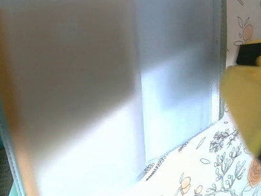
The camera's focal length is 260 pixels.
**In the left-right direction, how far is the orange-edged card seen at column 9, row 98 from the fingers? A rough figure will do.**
Laterally, the orange-edged card seen at column 9, row 98 lies away from the gripper tips by 5 cm to the left.

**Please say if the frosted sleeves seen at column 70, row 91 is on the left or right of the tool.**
The frosted sleeves seen at column 70, row 91 is positioned to the gripper's left.

